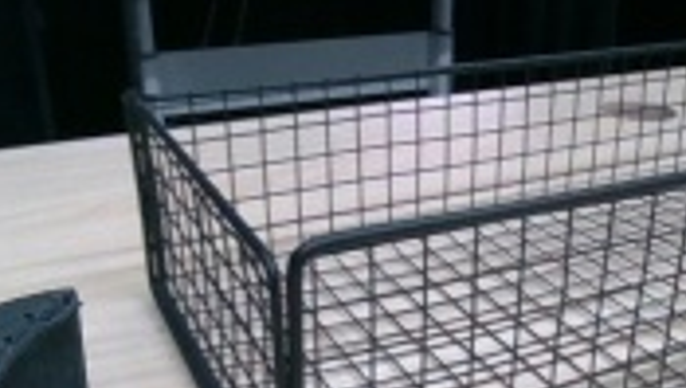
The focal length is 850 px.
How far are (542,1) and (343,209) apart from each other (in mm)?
2340

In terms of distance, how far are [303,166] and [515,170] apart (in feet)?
0.371

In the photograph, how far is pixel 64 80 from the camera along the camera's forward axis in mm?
1962

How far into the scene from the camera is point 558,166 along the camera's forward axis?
458 millimetres

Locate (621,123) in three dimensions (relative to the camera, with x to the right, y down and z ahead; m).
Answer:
(0.176, -0.044, 0.530)

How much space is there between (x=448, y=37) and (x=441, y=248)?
1.908 metres

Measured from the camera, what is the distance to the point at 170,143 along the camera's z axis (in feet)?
0.814

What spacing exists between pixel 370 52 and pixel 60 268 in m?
1.944

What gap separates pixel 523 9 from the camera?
101.63 inches

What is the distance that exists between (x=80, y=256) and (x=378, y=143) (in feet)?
0.637

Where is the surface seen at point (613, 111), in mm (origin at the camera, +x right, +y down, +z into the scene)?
(179, -54, 557)

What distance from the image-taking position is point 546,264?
34.0cm

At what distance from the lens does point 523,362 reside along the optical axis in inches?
10.83

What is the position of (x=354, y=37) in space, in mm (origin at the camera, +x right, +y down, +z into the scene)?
(36, -410, 2294)

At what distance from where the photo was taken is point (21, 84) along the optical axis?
1.846 m

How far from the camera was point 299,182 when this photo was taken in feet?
1.432

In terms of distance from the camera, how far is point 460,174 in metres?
0.446
